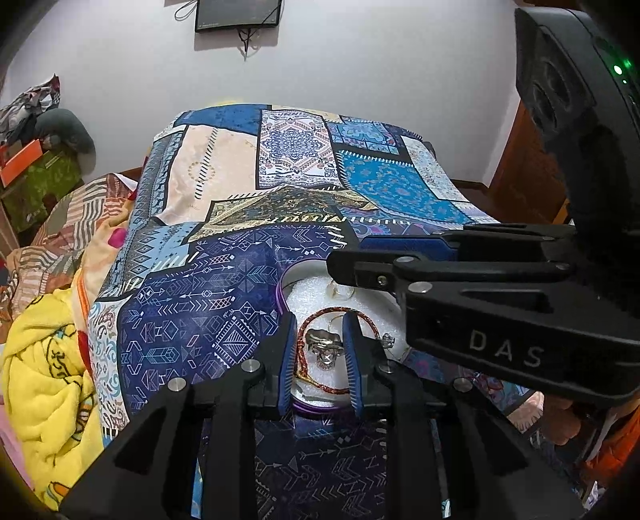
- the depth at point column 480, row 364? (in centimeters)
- It's 4.6 cm away.
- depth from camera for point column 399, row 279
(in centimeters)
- Maybe 8.6 cm.
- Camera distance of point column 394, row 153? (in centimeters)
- Estimated at 59.1 cm.
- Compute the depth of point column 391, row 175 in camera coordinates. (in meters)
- Its depth is about 0.539 m.
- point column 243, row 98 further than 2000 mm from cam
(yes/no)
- no
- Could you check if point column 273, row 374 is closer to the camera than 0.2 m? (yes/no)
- yes
